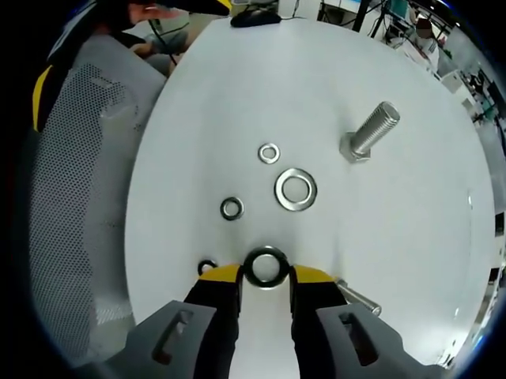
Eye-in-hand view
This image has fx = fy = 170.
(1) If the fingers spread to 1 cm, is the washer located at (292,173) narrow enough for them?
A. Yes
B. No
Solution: B. No
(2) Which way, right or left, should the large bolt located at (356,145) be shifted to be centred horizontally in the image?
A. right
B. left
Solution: B. left
